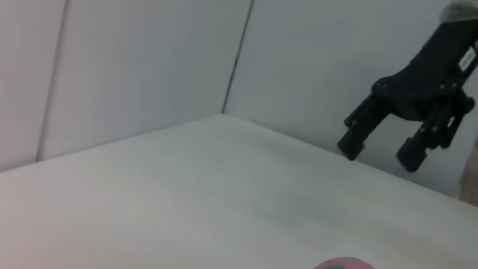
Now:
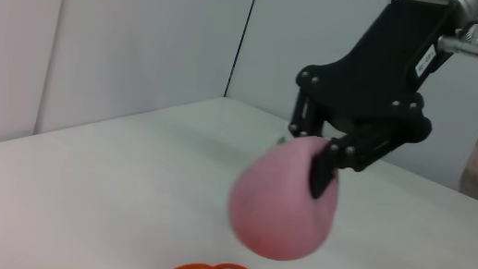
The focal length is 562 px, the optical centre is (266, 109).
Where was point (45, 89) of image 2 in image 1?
[46, 116]
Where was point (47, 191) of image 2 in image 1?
[51, 219]
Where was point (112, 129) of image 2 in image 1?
[112, 152]
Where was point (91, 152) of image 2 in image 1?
[92, 177]
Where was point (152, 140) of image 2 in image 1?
[152, 161]
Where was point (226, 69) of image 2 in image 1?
[223, 86]
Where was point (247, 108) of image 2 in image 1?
[245, 124]
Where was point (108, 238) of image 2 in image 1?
[112, 264]
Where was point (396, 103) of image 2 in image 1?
moved
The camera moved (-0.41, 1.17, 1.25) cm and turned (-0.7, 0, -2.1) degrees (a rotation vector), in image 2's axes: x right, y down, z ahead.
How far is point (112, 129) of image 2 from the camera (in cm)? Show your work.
Same point in image 1: (112, 152)
Lens distortion: small
Corrected for the turn = (112, 152) rotated by (0.7, 0, 2.1) degrees = (111, 139)
Disparity in y = 139 - 129 = 10 px
Pixels from centre = 139 - 109 = 30 px
Depth = (focal length * move down - pixels from centre * move ahead) / disparity = (562 * 1.17 - 30 * 1.25) / 10 = (657.54 - 37.5) / 10 = 620.04 / 10 = 62.0 cm
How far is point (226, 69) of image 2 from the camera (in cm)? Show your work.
Same point in image 1: (223, 86)
Lens distortion: small
Corrected for the turn = (223, 86) rotated by (0.7, 0, 2.1) degrees = (224, 78)
Disparity in y = 78 - 69 = 9 px, too small to triangulate
Estimated depth: about 89.2 cm
